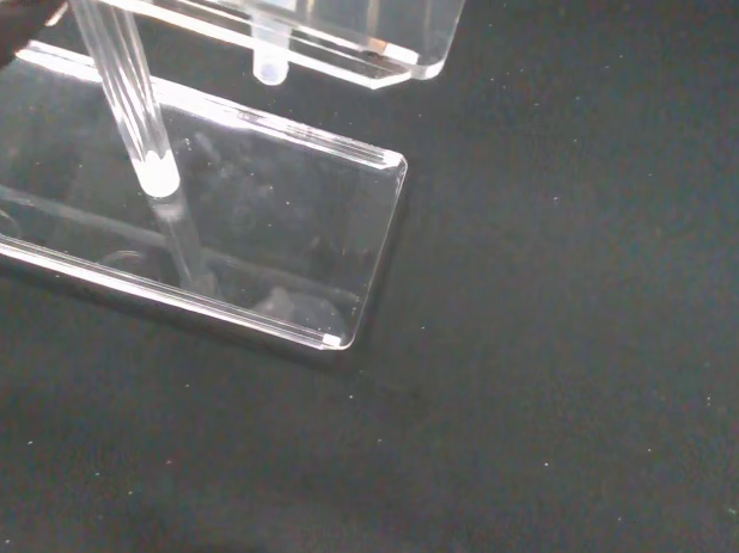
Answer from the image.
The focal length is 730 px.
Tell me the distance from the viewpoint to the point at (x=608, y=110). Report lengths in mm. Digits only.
359
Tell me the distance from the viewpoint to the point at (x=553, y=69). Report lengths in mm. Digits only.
364
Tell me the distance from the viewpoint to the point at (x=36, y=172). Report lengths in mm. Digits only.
316
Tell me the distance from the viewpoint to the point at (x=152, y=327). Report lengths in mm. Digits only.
298
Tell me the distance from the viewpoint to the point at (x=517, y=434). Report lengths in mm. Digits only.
297
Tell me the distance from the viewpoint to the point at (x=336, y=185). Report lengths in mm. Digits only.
327
